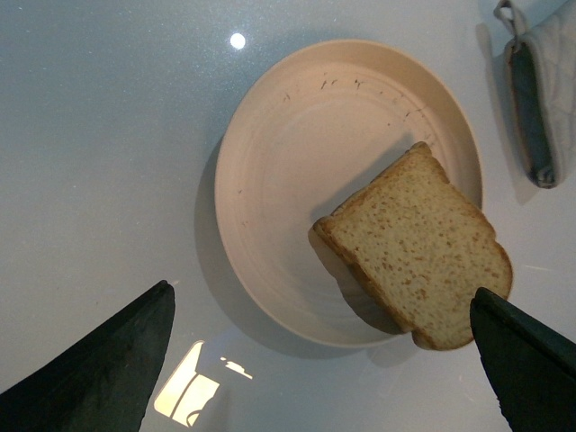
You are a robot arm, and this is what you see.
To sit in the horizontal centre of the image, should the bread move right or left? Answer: left
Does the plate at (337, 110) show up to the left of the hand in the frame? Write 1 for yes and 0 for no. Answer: 0
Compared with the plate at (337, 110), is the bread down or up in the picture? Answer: down
